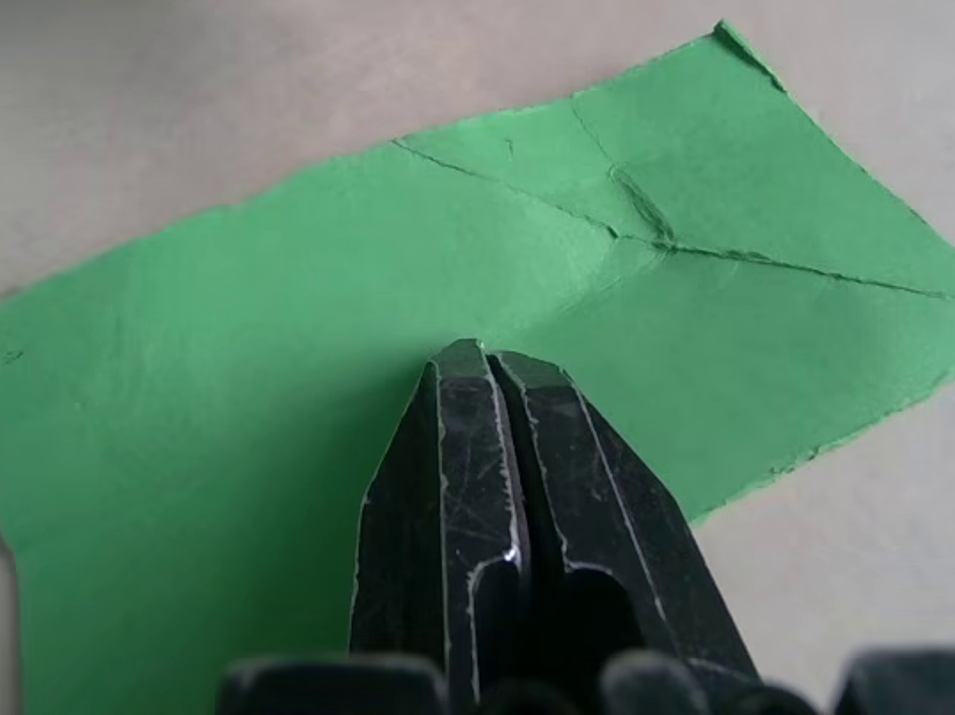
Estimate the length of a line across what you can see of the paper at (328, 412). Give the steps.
True size ≈ 14.8 cm
Endpoints: (8, 541), (885, 189)
Apparent size = √((885 − 8)² + (541 − 189)²) = 945 px
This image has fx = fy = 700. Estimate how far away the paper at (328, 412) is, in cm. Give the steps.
Depth = focal length × true size / apparent size = 700 × 14.8 / 945 = 11.0 cm
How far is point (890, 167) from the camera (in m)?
0.125
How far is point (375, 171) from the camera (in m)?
0.124
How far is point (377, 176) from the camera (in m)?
0.123
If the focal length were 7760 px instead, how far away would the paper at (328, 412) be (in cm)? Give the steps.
Depth = focal length × true size / apparent size = 7760 × 14.8 / 945 = 121.5 cm
